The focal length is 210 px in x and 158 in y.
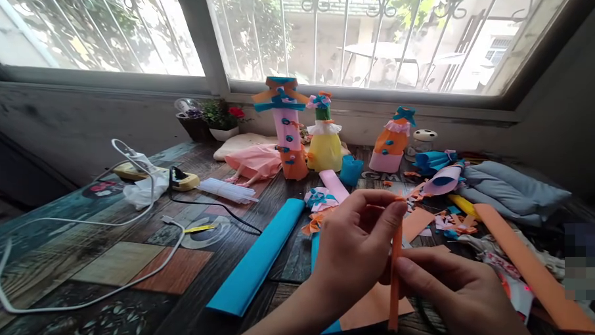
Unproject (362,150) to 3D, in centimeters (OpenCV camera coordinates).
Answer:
(23.7, -8.4, 71.9)

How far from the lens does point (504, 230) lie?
299 millimetres

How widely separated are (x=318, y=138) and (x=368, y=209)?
1.252 feet

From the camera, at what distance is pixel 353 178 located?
494 millimetres

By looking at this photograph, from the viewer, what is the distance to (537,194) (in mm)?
353

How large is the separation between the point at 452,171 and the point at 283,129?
1.312 ft

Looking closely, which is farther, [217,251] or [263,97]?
[263,97]

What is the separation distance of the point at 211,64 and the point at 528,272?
977 mm

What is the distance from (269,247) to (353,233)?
23.2 cm

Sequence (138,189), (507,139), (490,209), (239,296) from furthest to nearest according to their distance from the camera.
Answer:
(507,139) → (138,189) → (490,209) → (239,296)

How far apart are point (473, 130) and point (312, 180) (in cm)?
60.3

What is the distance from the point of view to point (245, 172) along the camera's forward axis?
22.94 inches

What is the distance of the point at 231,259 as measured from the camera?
1.125 ft

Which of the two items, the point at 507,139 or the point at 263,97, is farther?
the point at 507,139

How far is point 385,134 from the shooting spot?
1.649ft

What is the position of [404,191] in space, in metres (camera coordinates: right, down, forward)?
(0.265, 0.080, 0.470)

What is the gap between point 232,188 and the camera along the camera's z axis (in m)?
0.483

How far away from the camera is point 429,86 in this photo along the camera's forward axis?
3.243m

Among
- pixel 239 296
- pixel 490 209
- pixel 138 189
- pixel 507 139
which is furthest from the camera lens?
pixel 507 139

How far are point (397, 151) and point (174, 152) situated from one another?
26.98 inches

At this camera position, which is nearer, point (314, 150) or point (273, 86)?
point (273, 86)

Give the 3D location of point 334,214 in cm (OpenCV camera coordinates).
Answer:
(2.8, 4.8, 15.1)

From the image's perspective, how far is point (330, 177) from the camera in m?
0.522
